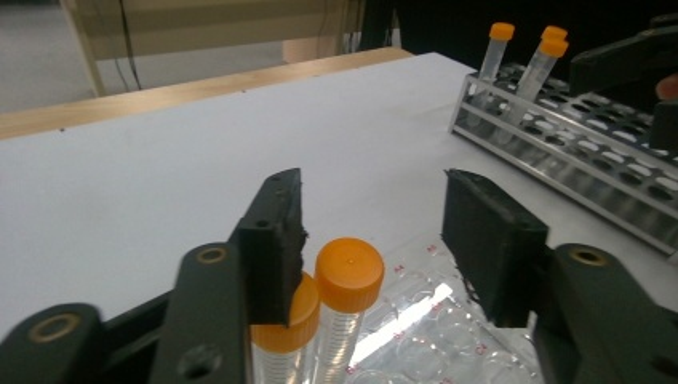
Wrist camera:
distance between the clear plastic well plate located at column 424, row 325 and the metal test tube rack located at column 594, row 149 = 26.5 centimetres
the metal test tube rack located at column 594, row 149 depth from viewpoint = 34.3 centimetres
